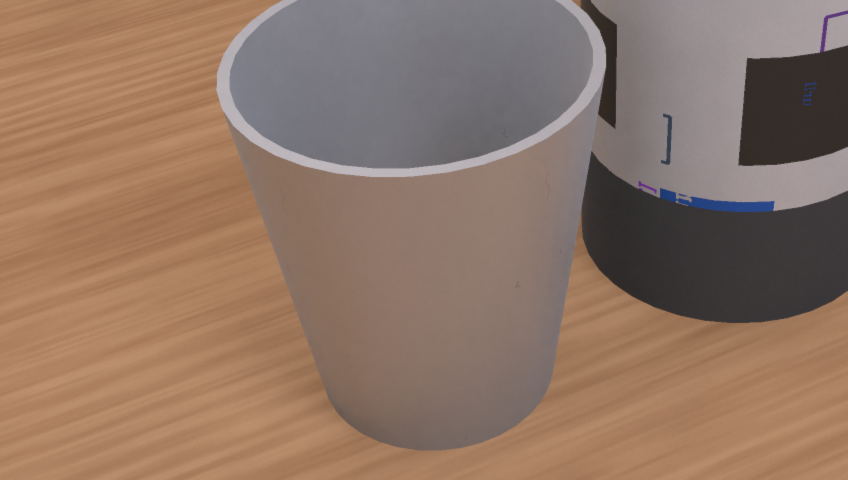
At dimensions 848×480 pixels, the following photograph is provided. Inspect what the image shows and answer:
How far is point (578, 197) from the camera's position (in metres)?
0.346

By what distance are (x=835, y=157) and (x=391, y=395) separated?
131mm

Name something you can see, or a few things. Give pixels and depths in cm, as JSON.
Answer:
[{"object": "cup", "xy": [427, 248], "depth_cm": 32.2}]

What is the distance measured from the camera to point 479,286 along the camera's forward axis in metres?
0.335

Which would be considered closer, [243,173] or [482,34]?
[482,34]

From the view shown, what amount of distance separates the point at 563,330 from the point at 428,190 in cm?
11.5

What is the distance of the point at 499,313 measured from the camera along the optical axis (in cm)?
34.5

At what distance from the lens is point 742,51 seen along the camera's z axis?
35.2 cm

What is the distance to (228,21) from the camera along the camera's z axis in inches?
21.99

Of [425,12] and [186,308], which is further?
[186,308]

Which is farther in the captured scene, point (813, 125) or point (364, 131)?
point (364, 131)

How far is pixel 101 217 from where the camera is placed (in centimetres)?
46.8

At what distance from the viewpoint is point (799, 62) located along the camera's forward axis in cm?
35.4

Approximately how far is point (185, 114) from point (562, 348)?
0.178 metres

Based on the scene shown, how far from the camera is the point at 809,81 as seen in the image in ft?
1.174

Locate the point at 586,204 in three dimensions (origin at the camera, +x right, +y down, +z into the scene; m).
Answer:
(0.048, -0.010, 0.427)

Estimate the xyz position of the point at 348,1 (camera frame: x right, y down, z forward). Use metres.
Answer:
(-0.020, -0.062, 0.375)

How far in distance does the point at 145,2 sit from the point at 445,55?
22.7 centimetres
